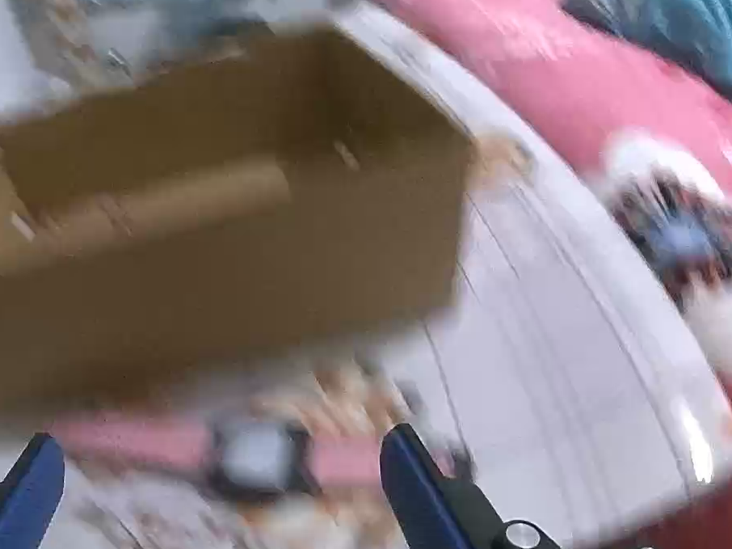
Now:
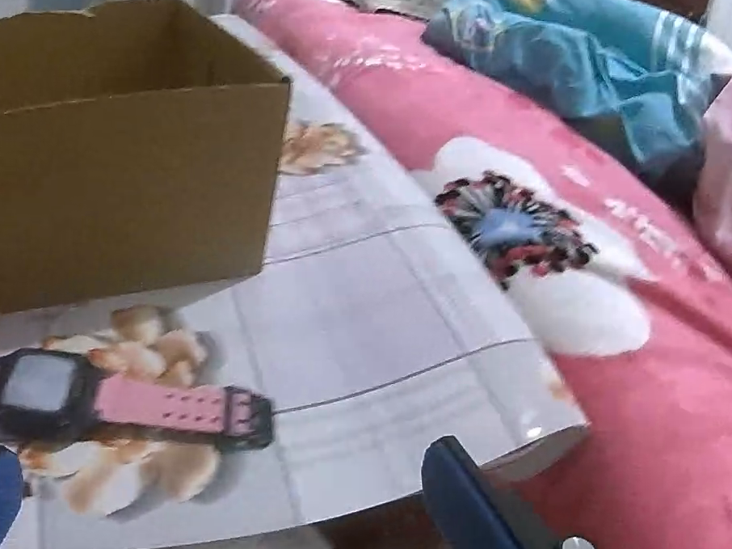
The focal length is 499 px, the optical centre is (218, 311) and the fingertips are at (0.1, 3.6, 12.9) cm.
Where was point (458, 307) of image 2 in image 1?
[638, 338]
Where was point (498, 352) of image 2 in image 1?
[675, 385]
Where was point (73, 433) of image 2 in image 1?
[291, 498]
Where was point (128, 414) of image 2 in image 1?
[342, 478]
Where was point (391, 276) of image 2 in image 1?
[575, 306]
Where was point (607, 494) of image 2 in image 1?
out of view
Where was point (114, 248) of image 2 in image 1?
[305, 301]
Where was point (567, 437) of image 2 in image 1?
[731, 471]
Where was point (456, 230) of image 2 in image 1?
[633, 245]
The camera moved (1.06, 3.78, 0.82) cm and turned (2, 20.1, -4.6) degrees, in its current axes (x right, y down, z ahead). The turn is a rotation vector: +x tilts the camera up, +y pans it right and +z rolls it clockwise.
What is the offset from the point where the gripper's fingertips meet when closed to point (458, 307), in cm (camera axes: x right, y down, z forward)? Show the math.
In image 1: (638, 338)
Lens distortion: too large to triangulate
Depth by eye ≈ 23.9 cm
Right of the camera ≈ 12.6 cm
Down from the camera ≈ -0.2 cm
Offset = (right, down, depth) - fingertips = (12.6, -0.2, 23.9) - (0.1, 3.6, 12.9) = (12.5, -3.8, 11.0) cm
Between the fingers? no
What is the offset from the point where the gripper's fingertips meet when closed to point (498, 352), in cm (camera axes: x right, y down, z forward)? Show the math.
In image 1: (675, 385)
Lens distortion: too large to triangulate
Depth by eye ≈ 21.6 cm
Right of the camera ≈ 13.8 cm
Down from the camera ≈ 2.0 cm
Offset = (right, down, depth) - fingertips = (13.8, 2.0, 21.6) - (0.1, 3.6, 12.9) = (13.7, -1.6, 8.7) cm
Between the fingers? no
